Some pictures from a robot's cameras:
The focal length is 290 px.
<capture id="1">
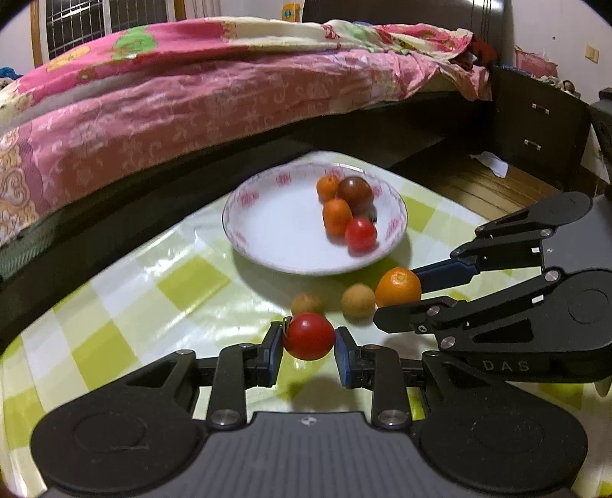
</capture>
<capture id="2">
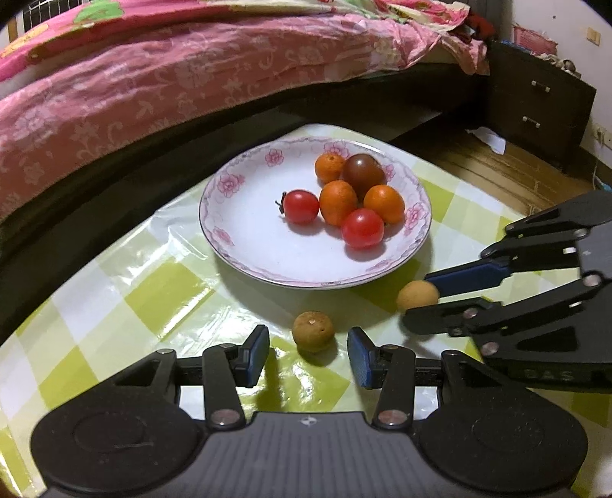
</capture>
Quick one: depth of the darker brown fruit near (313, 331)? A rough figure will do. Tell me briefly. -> 16 centimeters, roughly.
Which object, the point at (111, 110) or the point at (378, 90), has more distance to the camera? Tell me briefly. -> It's the point at (378, 90).
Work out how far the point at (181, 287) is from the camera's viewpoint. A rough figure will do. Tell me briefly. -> That's 20 centimeters.
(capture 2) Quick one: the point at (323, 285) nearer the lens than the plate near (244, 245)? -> Yep
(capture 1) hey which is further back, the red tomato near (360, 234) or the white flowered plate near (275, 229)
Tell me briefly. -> Looks like the white flowered plate.
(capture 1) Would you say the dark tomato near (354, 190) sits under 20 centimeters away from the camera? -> Nope
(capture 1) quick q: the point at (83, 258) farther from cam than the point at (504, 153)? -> Nope
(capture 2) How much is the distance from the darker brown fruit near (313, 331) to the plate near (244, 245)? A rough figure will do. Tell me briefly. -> Straight line: 9 centimeters.
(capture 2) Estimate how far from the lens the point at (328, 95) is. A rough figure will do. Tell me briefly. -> Roughly 35 centimeters from the viewpoint.
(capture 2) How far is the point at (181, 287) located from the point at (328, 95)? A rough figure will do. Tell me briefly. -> It's about 32 centimeters.
